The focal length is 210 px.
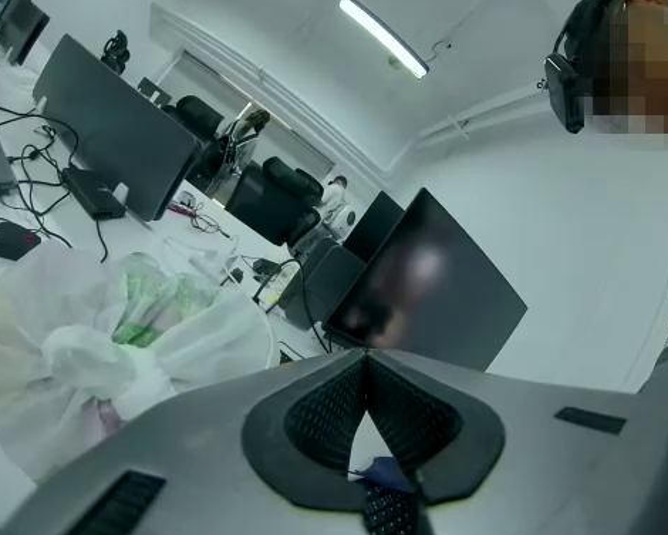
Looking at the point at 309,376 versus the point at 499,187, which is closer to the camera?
the point at 309,376

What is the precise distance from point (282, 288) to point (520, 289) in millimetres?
1117

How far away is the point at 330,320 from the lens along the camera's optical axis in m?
0.432

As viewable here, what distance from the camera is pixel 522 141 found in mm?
1087

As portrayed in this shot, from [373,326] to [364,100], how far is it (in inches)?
121.72

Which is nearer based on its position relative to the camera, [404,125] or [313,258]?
[313,258]

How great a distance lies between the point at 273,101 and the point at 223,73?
2.773 feet

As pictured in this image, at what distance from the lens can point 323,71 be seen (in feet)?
7.155

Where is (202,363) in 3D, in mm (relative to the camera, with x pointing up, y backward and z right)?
(-81, -163, -110)

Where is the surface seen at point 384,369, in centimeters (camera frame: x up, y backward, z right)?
(-4.7, -9.2, 2.2)

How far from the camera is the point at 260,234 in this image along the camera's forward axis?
154.1cm

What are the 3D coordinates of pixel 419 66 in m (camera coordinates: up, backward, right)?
(2.000, -1.498, 0.802)

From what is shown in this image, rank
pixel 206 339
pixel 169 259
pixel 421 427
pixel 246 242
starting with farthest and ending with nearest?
pixel 246 242 → pixel 169 259 → pixel 206 339 → pixel 421 427

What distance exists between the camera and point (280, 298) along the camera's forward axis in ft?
1.898

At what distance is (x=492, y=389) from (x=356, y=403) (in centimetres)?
6.4

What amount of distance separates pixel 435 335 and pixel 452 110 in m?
2.711

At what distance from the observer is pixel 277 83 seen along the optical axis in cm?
222.7

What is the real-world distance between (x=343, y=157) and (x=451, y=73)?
5.617 feet

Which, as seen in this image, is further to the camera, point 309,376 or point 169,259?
point 169,259

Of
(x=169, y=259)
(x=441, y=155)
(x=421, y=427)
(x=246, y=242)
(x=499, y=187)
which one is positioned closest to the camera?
(x=421, y=427)

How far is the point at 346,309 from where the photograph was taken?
43.0 cm

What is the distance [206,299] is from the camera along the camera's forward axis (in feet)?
0.666

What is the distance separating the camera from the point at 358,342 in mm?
451
